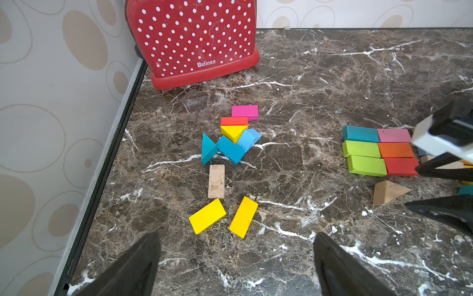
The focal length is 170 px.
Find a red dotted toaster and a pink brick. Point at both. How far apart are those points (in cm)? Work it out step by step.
Red dotted toaster: at (194, 37), depth ≈ 33.1 cm
Pink brick: at (240, 111), depth ≈ 37.5 cm
Offset across the image ≈ 16.0 cm
Depth offset = 37.5 − 33.1 = 4.4 cm
Total distance = √(offset across the image² + depth offset²) = √(16.0² + 4.4²) = 16.6 cm
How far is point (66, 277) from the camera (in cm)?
29.1
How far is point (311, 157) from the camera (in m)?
0.34
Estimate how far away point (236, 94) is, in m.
0.41
